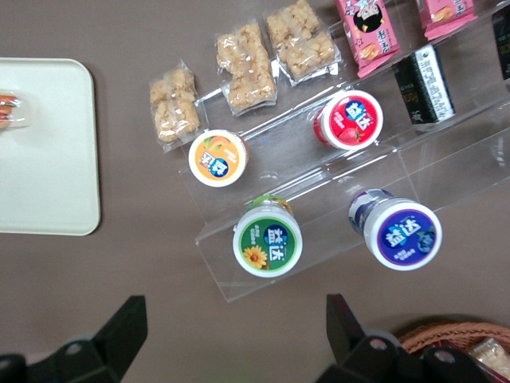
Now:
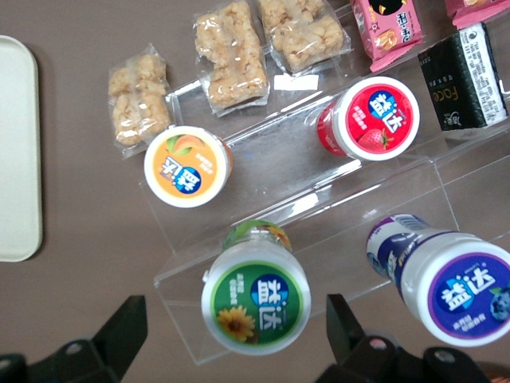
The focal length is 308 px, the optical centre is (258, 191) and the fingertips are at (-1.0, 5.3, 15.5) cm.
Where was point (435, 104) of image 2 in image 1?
[405, 103]
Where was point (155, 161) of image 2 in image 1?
[196, 155]
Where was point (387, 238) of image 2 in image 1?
[360, 205]
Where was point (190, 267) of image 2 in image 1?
[221, 230]
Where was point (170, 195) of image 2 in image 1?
[206, 178]
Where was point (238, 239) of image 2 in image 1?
[255, 206]
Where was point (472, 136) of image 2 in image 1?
[431, 128]
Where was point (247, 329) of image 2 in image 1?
[262, 260]
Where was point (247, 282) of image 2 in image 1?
[261, 230]
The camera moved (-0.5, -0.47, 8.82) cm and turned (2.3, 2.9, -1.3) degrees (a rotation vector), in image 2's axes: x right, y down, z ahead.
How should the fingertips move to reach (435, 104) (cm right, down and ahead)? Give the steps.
Same point in image 1: (405, 103)
Lens distortion: small
Without the rotation = (405, 103) rotated by (-2.3, -2.9, 1.3) degrees = (387, 121)
Disparity in x = 387 − 435 = -48 px
Pixels from centre = 387 − 258 = 129 px
Depth = (focal length × move right − pixels from centre × move ahead) / disparity = (308 × (-0.5) − 129 × 8.82) / (-48) = (-154 − 1137.78) / (-48) = -1291.78 / (-48) = 26.9 cm
Right of the camera ≈ 15.6 cm
Down from the camera ≈ -7.8 cm
From the fingertips = (right, down, depth) − fingertips = (15.6, -7.8, 26.9) − (-1.0, 5.3, 15.5) = (16.6, -13.1, 11.4) cm
Is that point where the fingertips would close? no
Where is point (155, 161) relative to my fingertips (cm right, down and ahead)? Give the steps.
Same point in image 1: (196, 155)
Lens distortion: small
Without the rotation = (196, 155) rotated by (-2.3, -2.9, 1.3) degrees = (181, 166)
Disparity in x = 181 − 155 = 26 px
Pixels from centre = 181 − 258 = -77 px
Depth = (focal length × move right − pixels from centre × move ahead) / disparity = (308 × (-0.5) − (-77) × 8.82) / 26 = (-154 − (-679.14)) / 26 = 525.14 / 26 = 20.2 cm
Right of the camera = (x − centre x) × depth / focal length = (155 − 258) × 20.2 / 308 = -6.8 cm
Down from the camera = (y − centre y) × depth / focal length = (161 − 191) × 20.2 / 308 = -2.0 cm
From the fingertips = (right, down, depth) − fingertips = (-6.8, -2.0, 20.2) − (-1.0, 5.3, 15.5) = (-5.8, -7.3, 4.7) cm
Is that point where the fingertips would close? no
